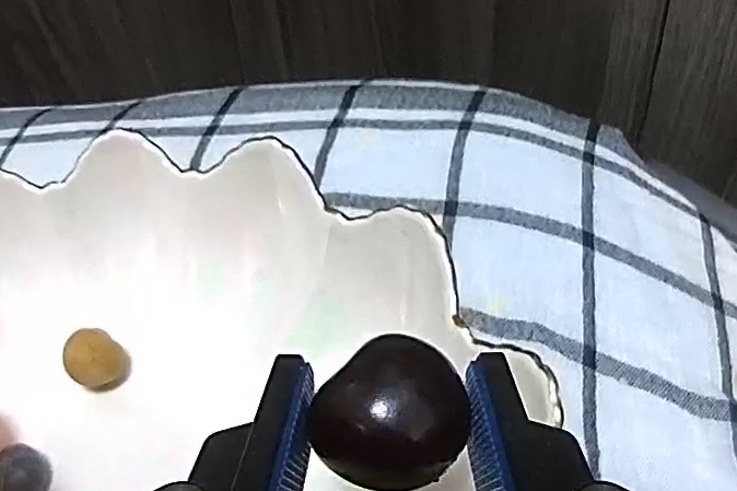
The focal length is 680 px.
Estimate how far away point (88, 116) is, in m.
0.355
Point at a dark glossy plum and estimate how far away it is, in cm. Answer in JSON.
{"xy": [386, 413], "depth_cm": 10.7}
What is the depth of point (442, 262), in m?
0.189
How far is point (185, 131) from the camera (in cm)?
33.5
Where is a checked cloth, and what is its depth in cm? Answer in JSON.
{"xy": [599, 268], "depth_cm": 25.7}
